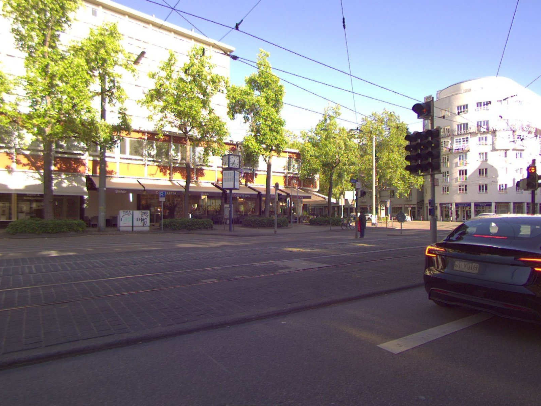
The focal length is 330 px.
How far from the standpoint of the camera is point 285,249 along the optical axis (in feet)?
38.7

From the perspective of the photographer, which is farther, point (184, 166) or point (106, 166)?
point (184, 166)

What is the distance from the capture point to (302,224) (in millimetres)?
31303

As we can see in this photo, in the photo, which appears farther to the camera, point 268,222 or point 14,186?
point 268,222

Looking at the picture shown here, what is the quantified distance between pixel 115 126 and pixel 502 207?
229 feet

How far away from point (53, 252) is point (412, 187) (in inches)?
3104

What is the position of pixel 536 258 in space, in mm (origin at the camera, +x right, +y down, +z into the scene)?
(3021, 614, 3951)

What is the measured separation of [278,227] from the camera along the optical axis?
2721 centimetres

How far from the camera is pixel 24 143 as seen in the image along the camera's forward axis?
22460 millimetres

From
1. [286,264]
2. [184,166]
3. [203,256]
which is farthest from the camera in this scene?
[184,166]

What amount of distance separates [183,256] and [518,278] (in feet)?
25.3

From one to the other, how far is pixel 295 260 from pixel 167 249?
488cm

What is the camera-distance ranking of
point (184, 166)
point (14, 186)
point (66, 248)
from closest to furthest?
point (66, 248), point (14, 186), point (184, 166)

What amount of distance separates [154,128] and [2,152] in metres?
10.7

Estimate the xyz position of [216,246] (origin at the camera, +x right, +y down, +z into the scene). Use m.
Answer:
(-2.04, 1.57, 12.33)

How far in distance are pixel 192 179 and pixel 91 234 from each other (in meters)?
12.7

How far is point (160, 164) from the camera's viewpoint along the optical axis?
28.5 metres

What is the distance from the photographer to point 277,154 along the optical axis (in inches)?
1223

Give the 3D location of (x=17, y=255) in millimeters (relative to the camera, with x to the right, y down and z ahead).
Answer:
(-7478, 1489, 9443)

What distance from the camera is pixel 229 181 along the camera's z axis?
78.3 ft

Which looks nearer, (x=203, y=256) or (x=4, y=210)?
(x=203, y=256)

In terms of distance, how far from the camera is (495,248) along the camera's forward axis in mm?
4141

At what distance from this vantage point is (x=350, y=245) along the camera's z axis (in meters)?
13.2
